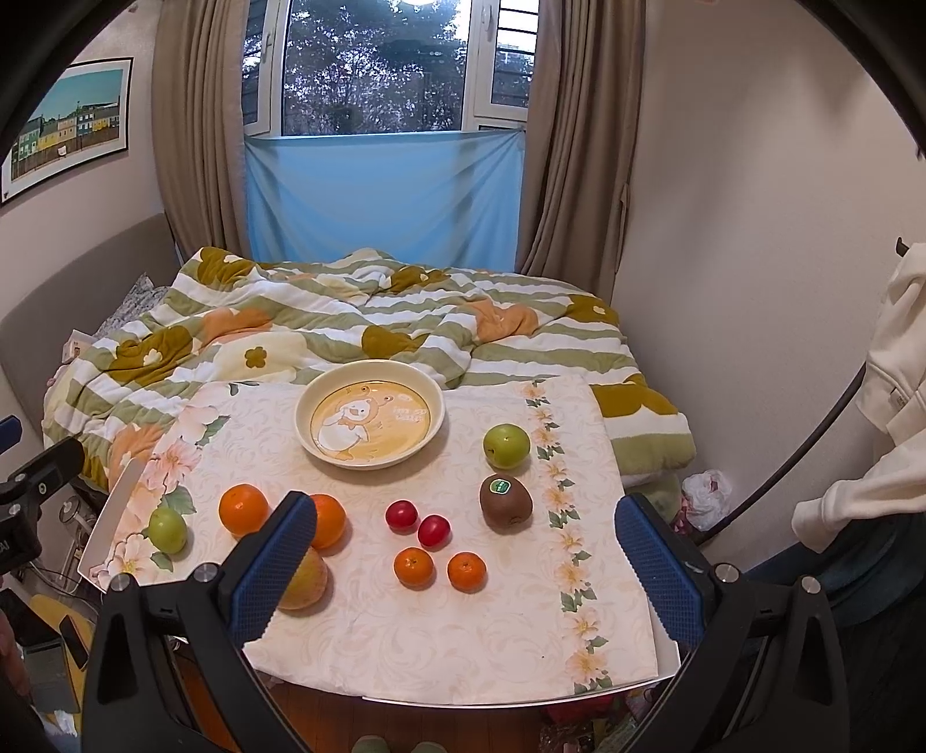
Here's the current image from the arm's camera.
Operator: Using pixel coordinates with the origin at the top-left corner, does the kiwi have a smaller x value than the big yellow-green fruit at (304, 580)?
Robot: No.
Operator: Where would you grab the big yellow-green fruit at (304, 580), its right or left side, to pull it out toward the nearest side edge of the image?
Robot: Left.
